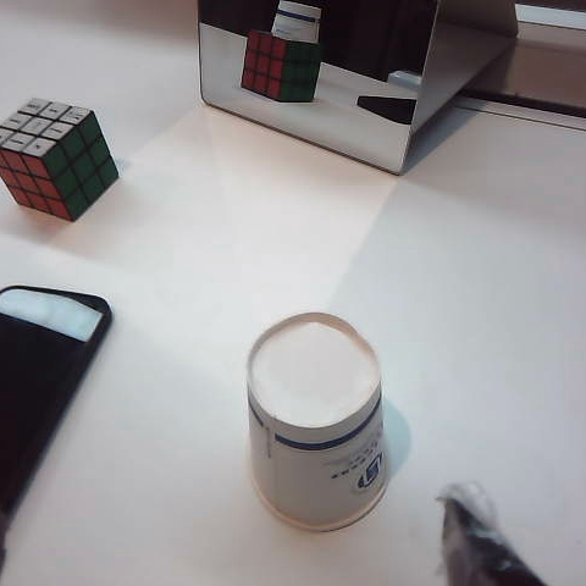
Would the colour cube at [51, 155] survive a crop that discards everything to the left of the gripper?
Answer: no
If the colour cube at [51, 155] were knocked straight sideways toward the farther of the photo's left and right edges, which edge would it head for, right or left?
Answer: right
